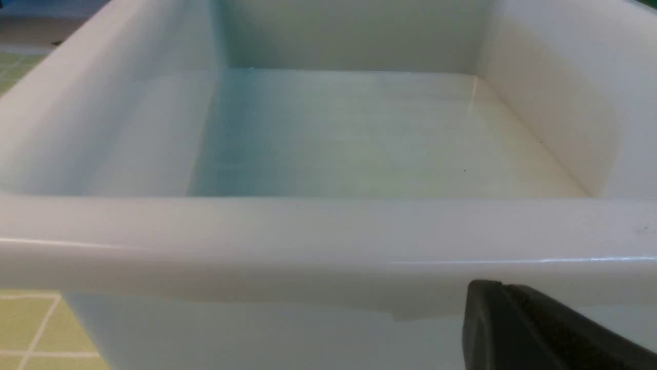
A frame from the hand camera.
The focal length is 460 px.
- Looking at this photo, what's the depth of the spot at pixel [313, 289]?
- 12.6 centimeters
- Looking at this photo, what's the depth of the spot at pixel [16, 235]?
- 12.2 centimeters
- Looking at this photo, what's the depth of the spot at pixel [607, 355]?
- 8.2 centimeters
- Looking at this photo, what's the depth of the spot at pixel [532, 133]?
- 47.0 centimeters
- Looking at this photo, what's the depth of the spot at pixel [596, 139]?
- 38.0 centimeters
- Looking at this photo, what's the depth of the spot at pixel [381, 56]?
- 57.3 centimeters
